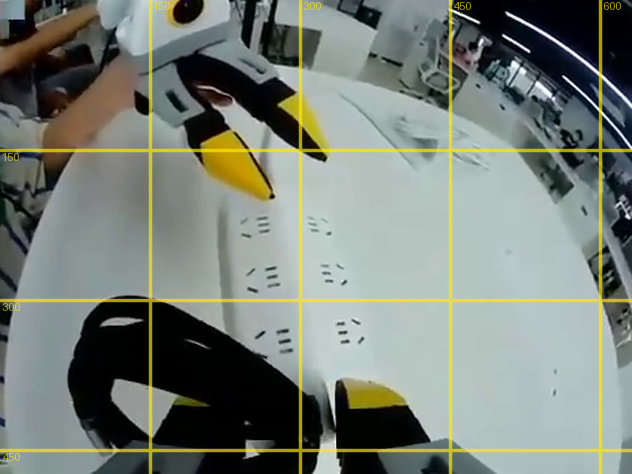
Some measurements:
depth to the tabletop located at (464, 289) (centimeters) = 28
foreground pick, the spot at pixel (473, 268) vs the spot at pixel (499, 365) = spot at pixel (499, 365)
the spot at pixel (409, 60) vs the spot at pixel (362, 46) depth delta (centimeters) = 121
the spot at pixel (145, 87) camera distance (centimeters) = 14
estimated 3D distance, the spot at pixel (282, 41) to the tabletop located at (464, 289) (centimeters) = 214
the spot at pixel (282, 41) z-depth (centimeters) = 170
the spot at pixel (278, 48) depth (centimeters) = 175
